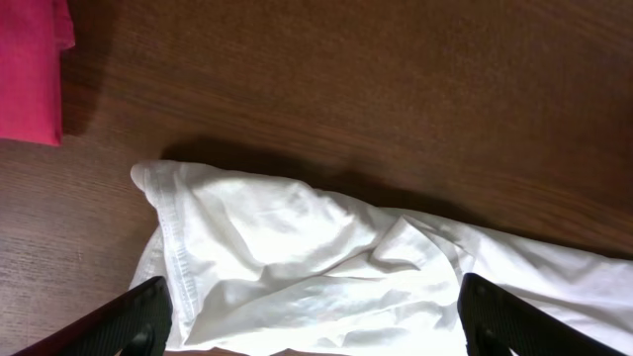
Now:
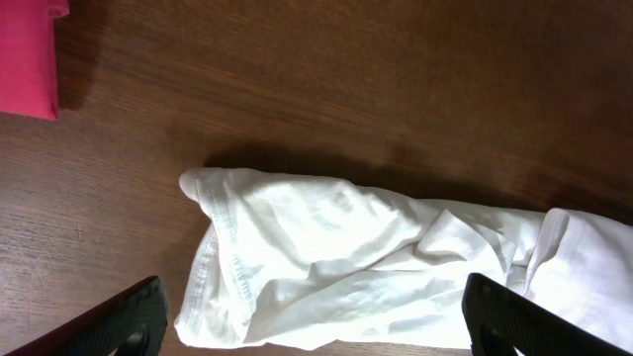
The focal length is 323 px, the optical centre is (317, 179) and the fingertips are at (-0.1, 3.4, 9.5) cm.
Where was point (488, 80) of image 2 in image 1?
[478, 102]
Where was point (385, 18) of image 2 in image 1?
[377, 45]
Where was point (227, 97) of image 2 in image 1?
[226, 121]
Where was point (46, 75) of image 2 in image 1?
[52, 104]
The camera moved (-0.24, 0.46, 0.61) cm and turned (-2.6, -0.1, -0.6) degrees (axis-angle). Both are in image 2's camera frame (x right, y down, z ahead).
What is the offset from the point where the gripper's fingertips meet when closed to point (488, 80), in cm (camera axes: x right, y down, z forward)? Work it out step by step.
Same point in image 1: (478, 102)
Lens distortion: small
With the camera's turn undone = (478, 102) rotated by (2.6, 0.1, 0.6) degrees = (482, 88)
Shift in y = 88 - 80 = 8 px, too small to triangulate
Estimated depth ≈ 25.4 cm
Right of the camera ≈ 13.6 cm
Down from the camera ≈ -7.8 cm
From the fingertips = (right, down, depth) - fingertips = (13.6, -7.8, 25.4) - (-0.1, 3.4, 9.5) = (13.7, -11.2, 15.9) cm
Between the fingers? no
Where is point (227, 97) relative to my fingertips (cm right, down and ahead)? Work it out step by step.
Same point in image 1: (226, 121)
Lens distortion: small
With the camera's turn undone = (226, 121) rotated by (2.6, 0.1, 0.6) degrees = (226, 105)
Shift in y = 105 - 97 = 8 px, too small to triangulate
Estimated depth ≈ 22.4 cm
Right of the camera = (x - centre x) * depth / focal length = (227 - 317) * 22.4 / 323 = -6.2 cm
Down from the camera = (y - centre y) * depth / focal length = (97 - 179) * 22.4 / 323 = -5.7 cm
From the fingertips = (right, down, depth) - fingertips = (-6.2, -5.7, 22.4) - (-0.1, 3.4, 9.5) = (-6.1, -9.1, 12.9) cm
Between the fingers? no
